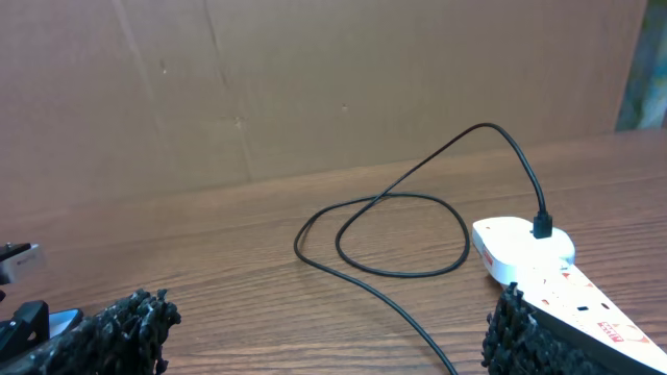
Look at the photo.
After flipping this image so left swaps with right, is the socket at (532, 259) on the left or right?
Left
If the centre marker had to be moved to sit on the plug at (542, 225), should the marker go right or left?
Right
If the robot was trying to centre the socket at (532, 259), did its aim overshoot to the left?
Yes
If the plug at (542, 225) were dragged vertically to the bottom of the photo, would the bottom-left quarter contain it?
No
